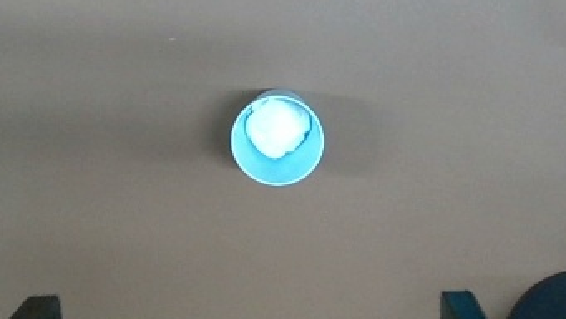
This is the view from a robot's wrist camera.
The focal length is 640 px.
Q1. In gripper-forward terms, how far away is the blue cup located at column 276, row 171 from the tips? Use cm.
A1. 41.8

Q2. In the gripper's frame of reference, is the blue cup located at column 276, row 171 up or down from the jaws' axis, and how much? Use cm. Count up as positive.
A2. -8.5

